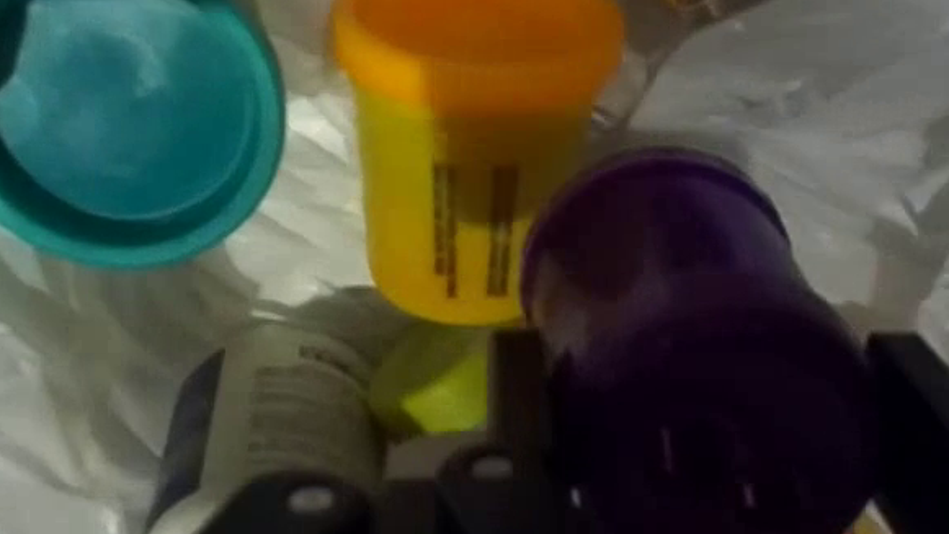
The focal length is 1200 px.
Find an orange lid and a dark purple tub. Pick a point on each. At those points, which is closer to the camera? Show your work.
Orange lid: pixel (479, 36), depth ≈ 19.6 cm
Dark purple tub: pixel (695, 301), depth ≈ 14.5 cm
Compare the depths: 14.5 < 19.6
Closer: dark purple tub
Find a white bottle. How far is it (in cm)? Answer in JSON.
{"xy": [285, 400], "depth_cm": 22.4}
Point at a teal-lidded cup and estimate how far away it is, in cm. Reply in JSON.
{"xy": [110, 106], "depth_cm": 18.0}
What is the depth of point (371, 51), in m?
0.192
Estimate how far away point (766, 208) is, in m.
0.169
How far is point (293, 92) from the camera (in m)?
0.230
